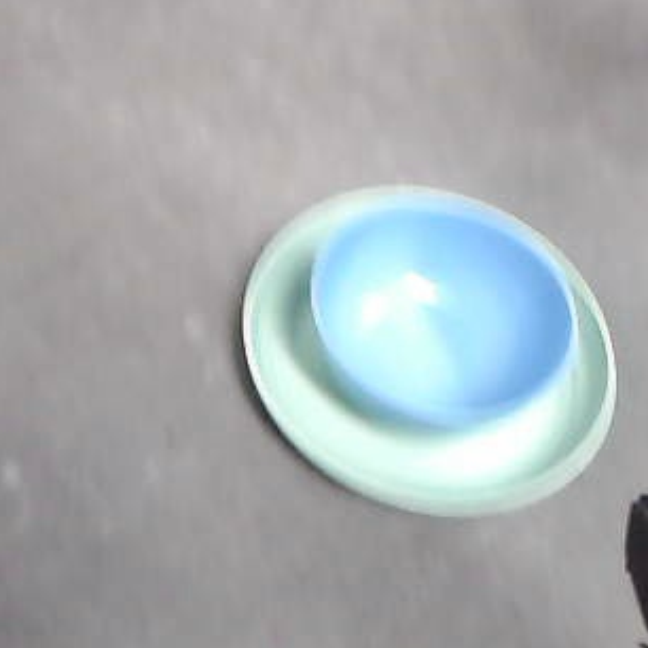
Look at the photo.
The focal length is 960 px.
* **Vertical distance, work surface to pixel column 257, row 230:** 0.0 inches
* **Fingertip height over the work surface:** 12.9 inches
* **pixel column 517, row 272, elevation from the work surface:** 1.6 inches
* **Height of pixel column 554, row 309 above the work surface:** 1.8 inches
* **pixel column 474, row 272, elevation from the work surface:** 1.2 inches
